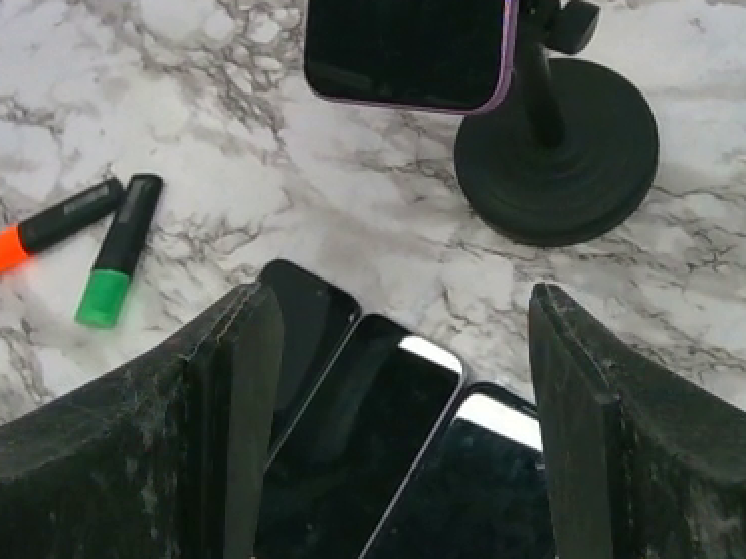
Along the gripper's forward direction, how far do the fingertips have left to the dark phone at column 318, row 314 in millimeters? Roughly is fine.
Around 153 mm.
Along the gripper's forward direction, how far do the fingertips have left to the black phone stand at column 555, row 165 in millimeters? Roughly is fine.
Around 211 mm.
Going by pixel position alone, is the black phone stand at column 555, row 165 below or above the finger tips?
Above.
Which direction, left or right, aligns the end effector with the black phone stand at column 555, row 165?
Right.
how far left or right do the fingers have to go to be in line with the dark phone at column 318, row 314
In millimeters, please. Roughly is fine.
Left: 55 mm.
